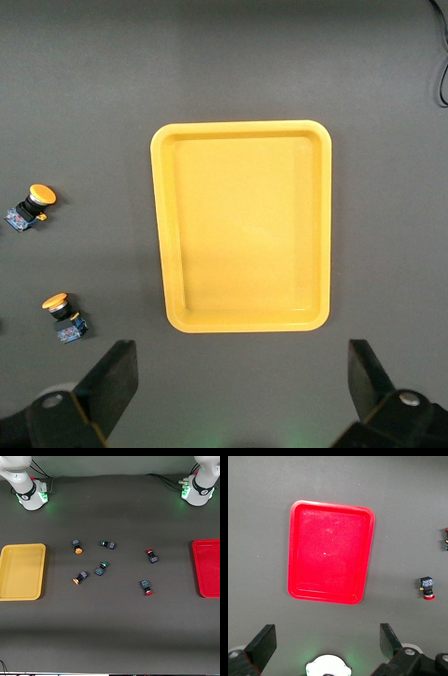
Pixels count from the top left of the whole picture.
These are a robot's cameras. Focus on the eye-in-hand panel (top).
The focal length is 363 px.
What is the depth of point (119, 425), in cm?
67.5
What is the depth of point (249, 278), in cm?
60.1
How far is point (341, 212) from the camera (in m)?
0.574
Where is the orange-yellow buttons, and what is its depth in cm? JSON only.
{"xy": [31, 207], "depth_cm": 56.4}
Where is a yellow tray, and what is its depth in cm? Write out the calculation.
Location: (238, 224)
Endpoints: (240, 122), (244, 331)
Size in pixels = √((244 - 240)² + (331 - 122)²) = 209 px
True size ≈ 33.2 cm
Distance = focal length × true size / size in pixels = 363 × 33.2 / 209 = 57.7 cm
